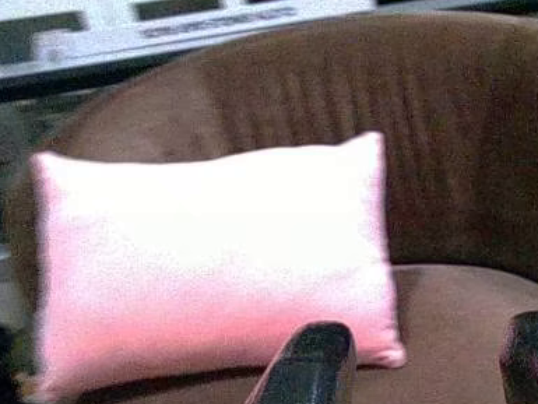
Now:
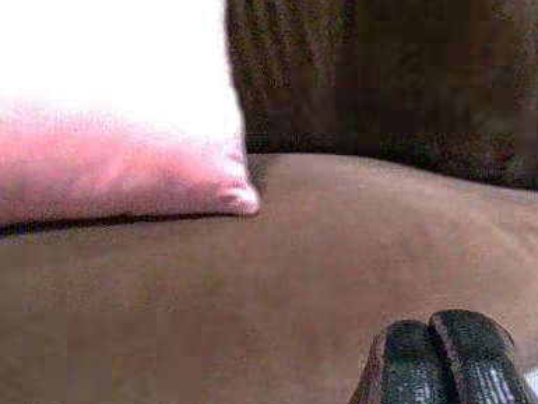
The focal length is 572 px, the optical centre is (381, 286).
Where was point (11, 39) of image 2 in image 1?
[243, 252]
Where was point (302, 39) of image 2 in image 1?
[443, 176]
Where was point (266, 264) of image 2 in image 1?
out of view
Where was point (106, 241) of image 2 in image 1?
hidden
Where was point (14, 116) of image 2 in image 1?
[244, 307]
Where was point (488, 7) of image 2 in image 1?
out of view
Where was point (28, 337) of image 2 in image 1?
out of view
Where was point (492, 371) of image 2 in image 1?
on the gripper
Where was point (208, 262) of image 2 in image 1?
out of view
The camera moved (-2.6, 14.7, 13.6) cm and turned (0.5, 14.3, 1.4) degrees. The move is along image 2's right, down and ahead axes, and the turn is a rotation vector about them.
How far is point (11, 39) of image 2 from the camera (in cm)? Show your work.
Same point in image 1: (243, 252)
Lens distortion: small
Without the rotation = (243, 252) rotated by (-0.5, -14.3, -1.4) degrees = (78, 259)
Disparity in y = 259 − 39 = 220 px
Pixels from centre = 259 − 286 = -27 px
Depth = (focal length × move down − pixels from centre × move ahead) / disparity = (572 × 14.7 − (-27) × 13.6) / 220 = (8408.4 − (-367.2)) / 220 = 8775.6 / 220 = 39.9 cm
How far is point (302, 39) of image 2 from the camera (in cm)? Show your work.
Same point in image 1: (443, 176)
Lens distortion: small
Without the rotation = (443, 176) rotated by (-0.5, -14.3, -1.4) degrees = (297, 181)
Disparity in y = 181 − 39 = 142 px
Pixels from centre = 181 − 286 = -105 px
Depth = (focal length × move down − pixels from centre × move ahead) / disparity = (572 × 14.7 − (-105) × 13.6) / 142 = (8408.4 − (-1428)) / 142 = 9836.4 / 142 = 69.3 cm
